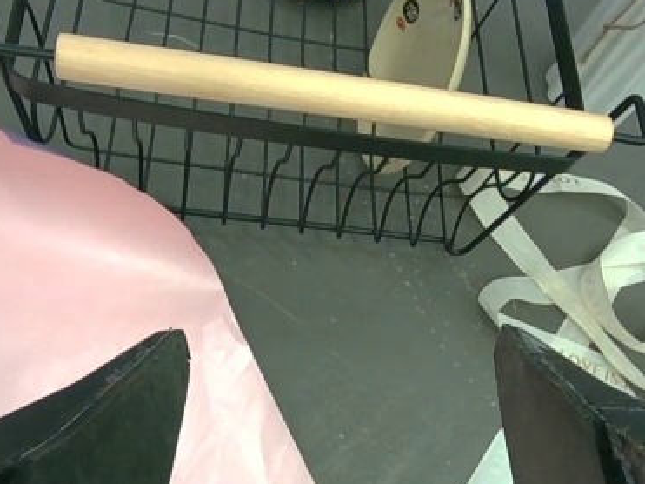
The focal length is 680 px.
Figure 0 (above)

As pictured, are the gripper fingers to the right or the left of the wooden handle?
Right
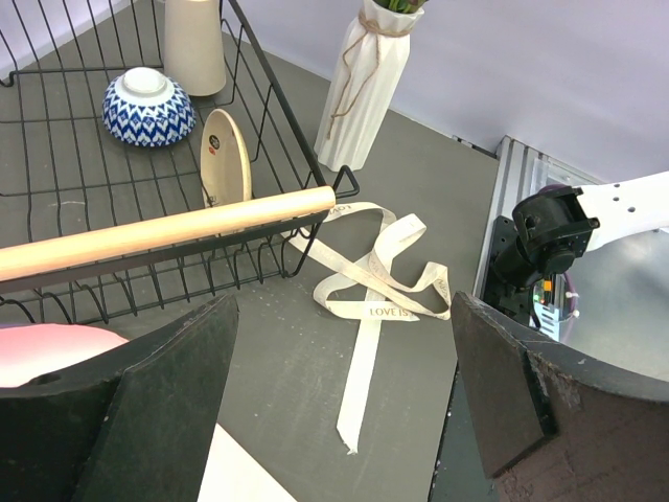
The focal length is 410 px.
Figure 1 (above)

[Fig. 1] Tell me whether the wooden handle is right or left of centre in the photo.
Left
